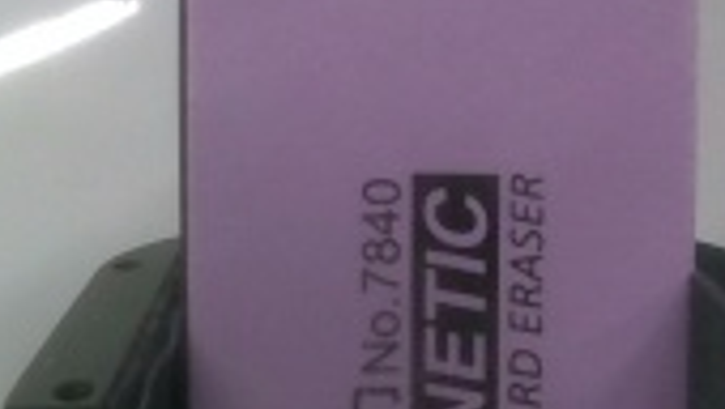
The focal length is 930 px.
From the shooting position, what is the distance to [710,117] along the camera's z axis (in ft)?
0.896

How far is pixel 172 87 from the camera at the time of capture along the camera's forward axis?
185 mm

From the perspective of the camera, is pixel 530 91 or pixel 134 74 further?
pixel 134 74

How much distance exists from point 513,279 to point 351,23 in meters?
0.026

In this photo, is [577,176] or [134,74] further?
[134,74]

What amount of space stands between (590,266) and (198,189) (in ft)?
0.114

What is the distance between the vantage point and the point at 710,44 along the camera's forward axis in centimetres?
28.3

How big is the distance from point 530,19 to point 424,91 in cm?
1.1

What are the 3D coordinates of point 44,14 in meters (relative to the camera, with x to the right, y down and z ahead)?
(-0.061, -0.036, 0.176)

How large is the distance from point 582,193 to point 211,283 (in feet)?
0.109

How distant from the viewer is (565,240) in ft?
0.268

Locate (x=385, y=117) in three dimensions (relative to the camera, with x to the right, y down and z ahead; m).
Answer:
(0.002, -0.007, 0.080)

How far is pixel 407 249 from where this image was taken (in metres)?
0.080

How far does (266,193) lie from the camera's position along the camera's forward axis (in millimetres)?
79

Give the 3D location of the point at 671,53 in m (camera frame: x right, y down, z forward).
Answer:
(0.027, -0.013, 0.083)

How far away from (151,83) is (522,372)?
0.406ft

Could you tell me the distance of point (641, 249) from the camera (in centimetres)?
8.2

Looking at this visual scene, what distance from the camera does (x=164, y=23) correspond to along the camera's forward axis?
188mm

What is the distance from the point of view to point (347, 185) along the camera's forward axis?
0.079 m

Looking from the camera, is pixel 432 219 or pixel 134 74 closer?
pixel 432 219

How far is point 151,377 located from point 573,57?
0.148 feet
